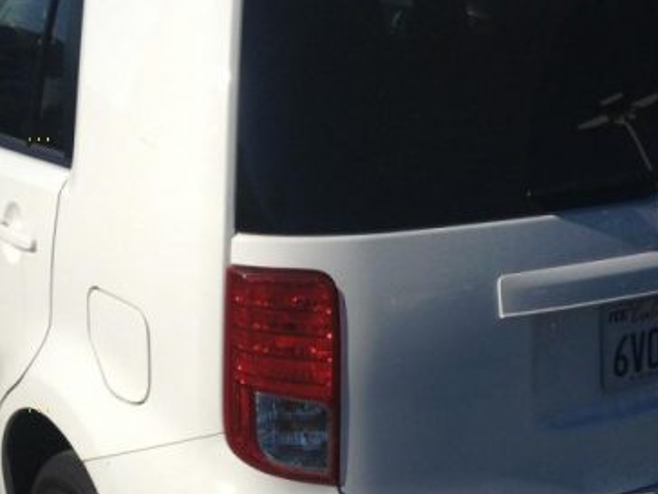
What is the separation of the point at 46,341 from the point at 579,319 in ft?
3.67

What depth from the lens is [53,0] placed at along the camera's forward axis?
3.13 meters

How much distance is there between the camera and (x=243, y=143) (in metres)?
2.45

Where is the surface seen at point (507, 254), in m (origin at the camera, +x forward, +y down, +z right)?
(2.52, 0.01, 0.32)

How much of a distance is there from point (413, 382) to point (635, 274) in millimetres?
491

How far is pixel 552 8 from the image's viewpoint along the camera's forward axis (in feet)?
8.71

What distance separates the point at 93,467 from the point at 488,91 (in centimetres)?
104

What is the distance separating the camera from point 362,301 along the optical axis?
243 centimetres

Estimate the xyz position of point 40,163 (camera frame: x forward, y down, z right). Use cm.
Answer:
(306, -18, -62)

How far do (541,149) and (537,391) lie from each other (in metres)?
0.45

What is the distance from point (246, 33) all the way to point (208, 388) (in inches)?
24.4

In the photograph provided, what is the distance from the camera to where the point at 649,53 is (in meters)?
2.75

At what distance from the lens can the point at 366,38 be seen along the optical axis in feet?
8.21

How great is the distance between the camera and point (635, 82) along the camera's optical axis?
8.91ft

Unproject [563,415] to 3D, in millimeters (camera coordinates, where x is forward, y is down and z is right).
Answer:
(2642, 318, 444)

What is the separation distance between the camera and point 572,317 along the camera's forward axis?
103 inches

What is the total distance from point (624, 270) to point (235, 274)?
73 cm

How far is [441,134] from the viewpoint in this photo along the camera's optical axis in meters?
2.53
